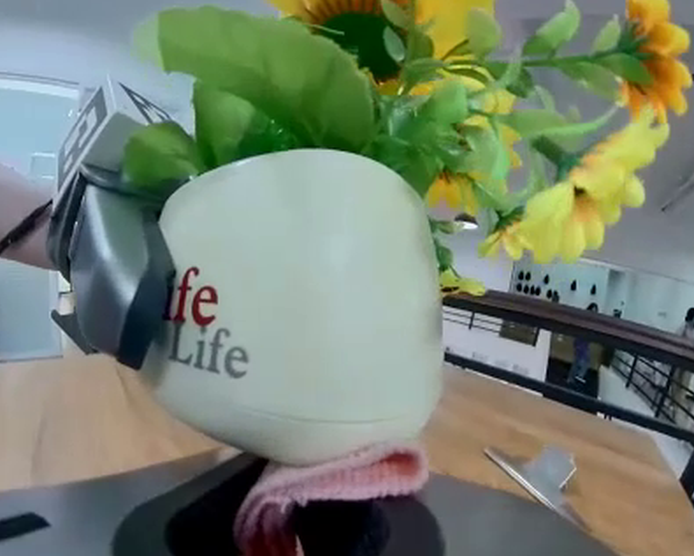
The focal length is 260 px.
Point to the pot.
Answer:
(290, 292)

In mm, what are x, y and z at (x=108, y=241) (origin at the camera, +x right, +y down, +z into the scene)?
(-69, -13, 59)

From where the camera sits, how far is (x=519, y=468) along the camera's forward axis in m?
0.298

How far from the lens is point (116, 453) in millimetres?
182

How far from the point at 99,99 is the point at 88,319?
119 millimetres

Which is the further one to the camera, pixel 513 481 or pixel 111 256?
pixel 513 481

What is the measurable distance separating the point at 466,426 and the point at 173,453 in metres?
0.451

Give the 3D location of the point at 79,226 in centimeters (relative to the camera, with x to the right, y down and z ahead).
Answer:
(-9.7, -2.3, 6.9)

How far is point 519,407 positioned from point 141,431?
0.703 meters

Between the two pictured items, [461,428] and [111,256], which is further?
[461,428]

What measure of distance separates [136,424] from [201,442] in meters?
0.096

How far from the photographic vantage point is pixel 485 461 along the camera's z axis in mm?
317

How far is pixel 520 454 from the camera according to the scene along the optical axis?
0.337 m

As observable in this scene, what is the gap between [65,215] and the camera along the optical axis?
0.075 meters

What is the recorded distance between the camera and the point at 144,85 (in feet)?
5.636

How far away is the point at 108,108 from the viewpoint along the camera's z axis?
0.080m

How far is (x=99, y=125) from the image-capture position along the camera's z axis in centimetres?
7.9
